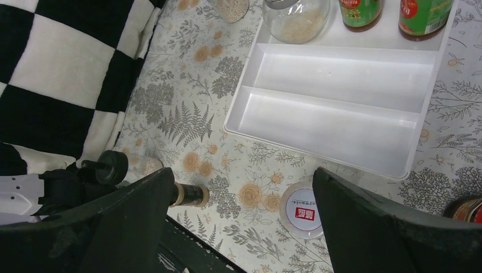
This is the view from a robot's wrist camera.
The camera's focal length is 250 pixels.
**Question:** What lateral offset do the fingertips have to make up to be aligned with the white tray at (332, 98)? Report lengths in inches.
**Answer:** Right 5.3 inches.

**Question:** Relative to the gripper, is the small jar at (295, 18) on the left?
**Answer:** No.

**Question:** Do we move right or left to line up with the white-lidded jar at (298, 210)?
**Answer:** Right.

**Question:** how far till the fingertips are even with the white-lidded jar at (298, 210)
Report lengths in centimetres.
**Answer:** 3.0 centimetres.

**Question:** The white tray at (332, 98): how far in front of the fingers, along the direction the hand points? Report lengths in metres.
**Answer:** 0.206 metres.

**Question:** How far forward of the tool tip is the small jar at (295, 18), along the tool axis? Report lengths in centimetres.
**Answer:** 28.4 centimetres.

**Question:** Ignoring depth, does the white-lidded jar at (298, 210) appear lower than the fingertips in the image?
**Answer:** Yes.

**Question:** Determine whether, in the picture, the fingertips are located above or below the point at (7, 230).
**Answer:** Above.

